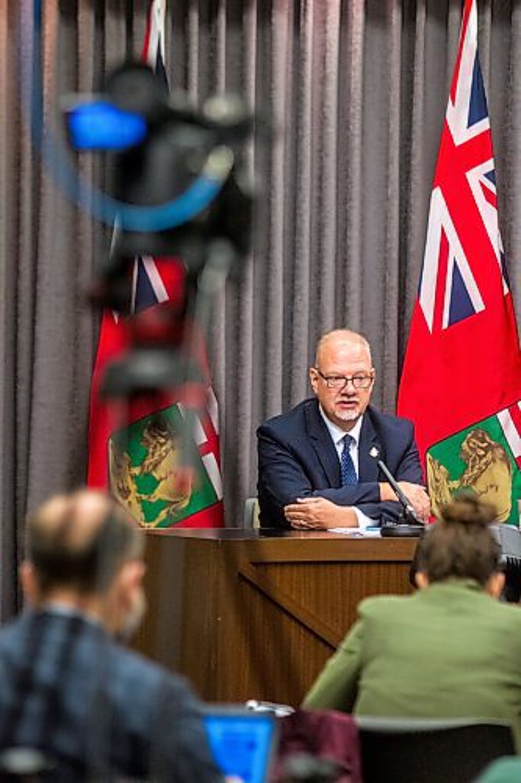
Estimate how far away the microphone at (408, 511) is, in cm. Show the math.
Edges: (370, 450), (420, 534)
True size across the line of sight ≈ 30.5 cm
Apparent size = √((420 − 370)² + (534 − 450)²) = 98 px
Focal length ≈ 3070 px
Distance from the camera = focal length × true size ÷ apparent size = 3070 × 30.5 ÷ 98 = 955.5 cm
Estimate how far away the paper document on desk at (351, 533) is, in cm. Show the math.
Edges: (330, 534), (380, 531)
True size across the line of sight ≈ 15.8 cm
Apparent size = √((380 − 330)² + (534 − 531)²) = 50 px
Distance from the camera = focal length × true size ÷ apparent size = 3070 × 15.8 ÷ 50 = 970.1 cm
